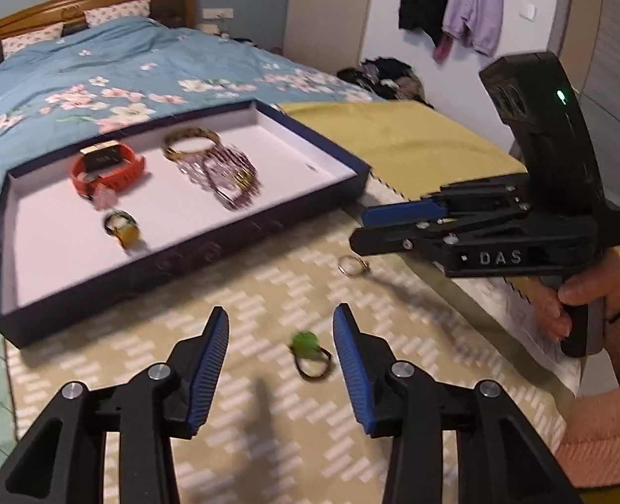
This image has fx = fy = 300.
Q1. Which object has the greater depth, the point at (114, 210) or the tray @ (30, 307)?
A1. The point at (114, 210).

Q2. how far away is the point at (383, 314) from the camera in this shot
A2. Approximately 18.5 centimetres.

Q3. the depth at the point at (329, 446)?
A3. Approximately 12.5 centimetres.

Q4. Give the depth of the point at (42, 209) relative to the camera.
A4. Approximately 18.6 centimetres.

Q5. How far away from the viewer does the point at (108, 48) sit?
A5. Approximately 103.3 centimetres.

Q6. What distance separates the point at (260, 262) from the camera?
A6. Approximately 19.7 centimetres.

Q7. How far does the camera sit from the point at (374, 16)?
A7. Approximately 152.0 centimetres.

